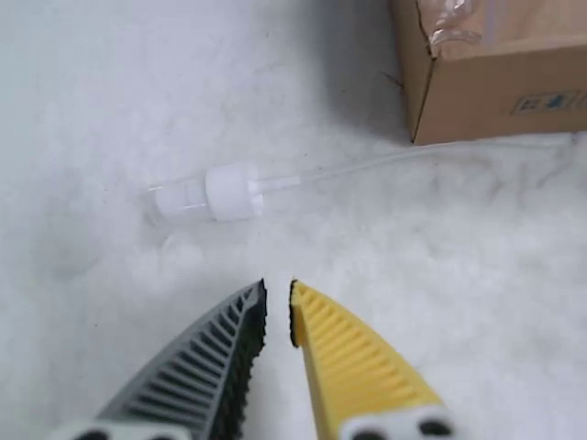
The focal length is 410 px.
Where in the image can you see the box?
[495,92]

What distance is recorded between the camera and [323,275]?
0.159m

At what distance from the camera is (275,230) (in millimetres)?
168

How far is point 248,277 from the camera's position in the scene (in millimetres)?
163

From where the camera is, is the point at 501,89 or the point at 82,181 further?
the point at 82,181

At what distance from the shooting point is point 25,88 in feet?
0.685

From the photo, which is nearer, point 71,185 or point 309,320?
point 309,320

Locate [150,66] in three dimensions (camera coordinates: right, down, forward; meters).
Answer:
(-0.071, -0.076, 0.204)

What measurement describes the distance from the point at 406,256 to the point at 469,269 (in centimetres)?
2.3

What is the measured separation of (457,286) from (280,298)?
0.066 metres

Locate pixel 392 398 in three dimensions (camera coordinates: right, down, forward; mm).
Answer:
(20, 36, 86)

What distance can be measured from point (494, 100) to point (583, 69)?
2.7 centimetres

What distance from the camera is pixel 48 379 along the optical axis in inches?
6.21

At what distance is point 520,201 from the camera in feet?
0.524

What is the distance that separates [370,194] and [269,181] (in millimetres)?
43

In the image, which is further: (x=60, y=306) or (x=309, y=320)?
(x=60, y=306)

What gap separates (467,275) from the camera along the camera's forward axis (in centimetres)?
15.3

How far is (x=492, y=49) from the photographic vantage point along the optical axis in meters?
0.124
